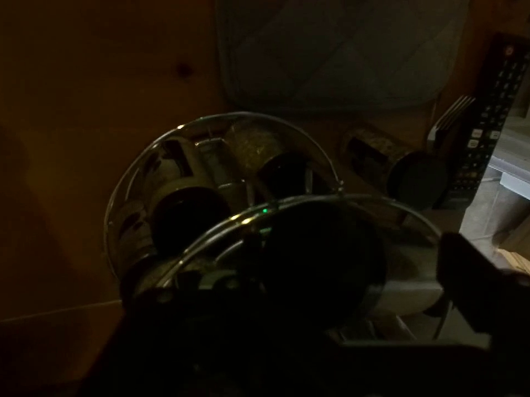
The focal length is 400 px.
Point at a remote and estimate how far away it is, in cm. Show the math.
Location: (508, 58)
Opposite edges: (447, 208), (517, 36)
Size in the image = √((517 − 447)² + (208 − 36)²) = 186 px
Actual size ≈ 16.6 cm
Depth = focal length × actual size ÷ size in the image = 400 × 16.6 ÷ 186 = 35.7 cm
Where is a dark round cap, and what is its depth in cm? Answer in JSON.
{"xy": [417, 180], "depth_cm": 28.8}
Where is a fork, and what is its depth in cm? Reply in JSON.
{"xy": [454, 111], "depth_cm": 36.9}
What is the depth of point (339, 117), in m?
0.34
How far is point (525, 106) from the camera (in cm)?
153.3
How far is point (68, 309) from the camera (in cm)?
33.0
